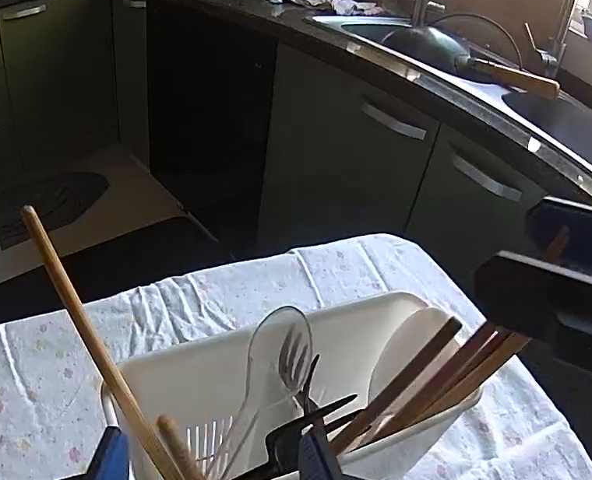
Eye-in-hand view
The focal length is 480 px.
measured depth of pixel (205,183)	140.9 cm.
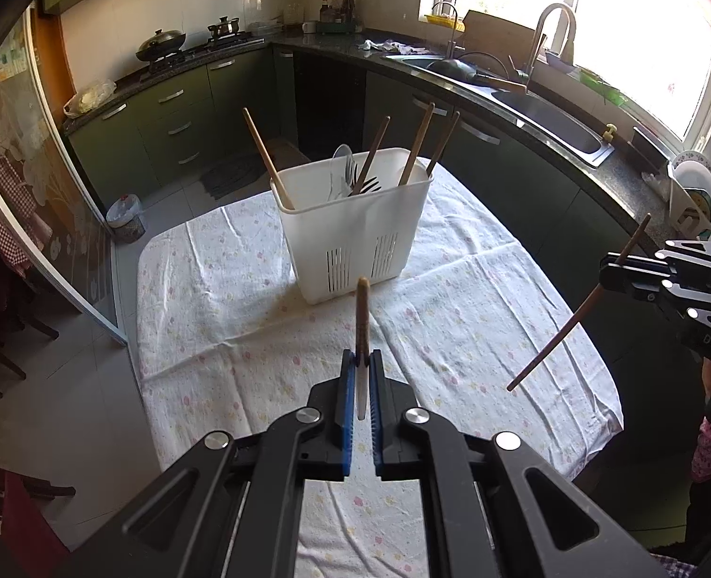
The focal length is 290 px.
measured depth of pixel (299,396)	29.6 cm.
